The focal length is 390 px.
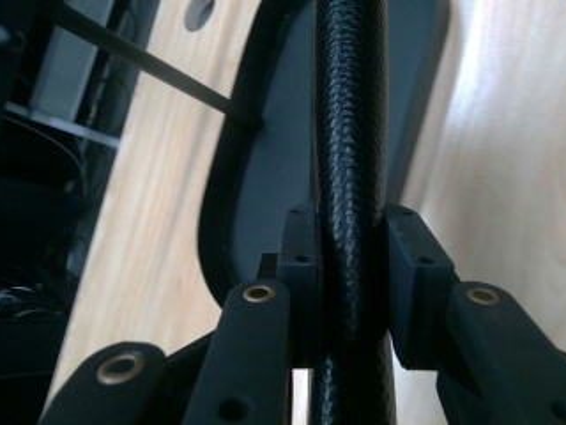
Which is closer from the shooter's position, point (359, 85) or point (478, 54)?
point (359, 85)

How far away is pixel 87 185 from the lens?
1548 mm

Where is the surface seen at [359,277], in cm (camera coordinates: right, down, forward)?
(1.9, 1.5, 9.1)

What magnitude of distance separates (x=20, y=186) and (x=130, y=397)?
1488 mm

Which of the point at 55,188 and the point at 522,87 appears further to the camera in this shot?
the point at 55,188

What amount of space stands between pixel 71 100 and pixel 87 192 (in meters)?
0.365

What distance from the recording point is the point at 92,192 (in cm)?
152.9

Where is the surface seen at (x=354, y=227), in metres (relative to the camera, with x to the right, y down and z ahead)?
(0.018, 0.004, 0.093)

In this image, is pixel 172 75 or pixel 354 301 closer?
pixel 354 301

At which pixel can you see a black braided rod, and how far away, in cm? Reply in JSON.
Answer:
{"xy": [347, 107], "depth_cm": 9.8}

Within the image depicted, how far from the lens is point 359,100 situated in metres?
0.097

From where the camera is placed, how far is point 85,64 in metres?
1.358

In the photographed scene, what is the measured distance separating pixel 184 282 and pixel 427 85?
0.856 ft

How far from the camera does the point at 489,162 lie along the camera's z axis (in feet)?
0.703

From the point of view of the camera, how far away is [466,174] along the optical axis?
8.72 inches

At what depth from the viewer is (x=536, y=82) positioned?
0.674 feet

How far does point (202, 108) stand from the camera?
38.6cm

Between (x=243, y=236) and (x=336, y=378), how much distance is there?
24.0cm
